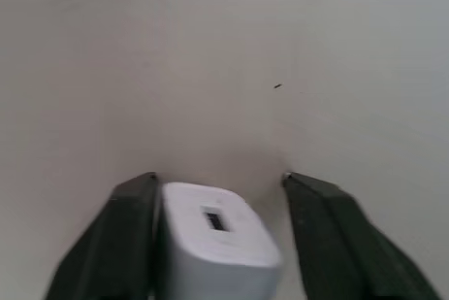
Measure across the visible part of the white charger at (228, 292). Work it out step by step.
Physical size: about 2.5 cm
Edges: (156, 284), (270, 297)
Size in the image = sqrt((270 - 156)^2 + (297 - 284)^2) = 115 px
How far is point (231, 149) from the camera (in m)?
0.107
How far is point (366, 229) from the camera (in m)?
0.075
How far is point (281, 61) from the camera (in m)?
0.099
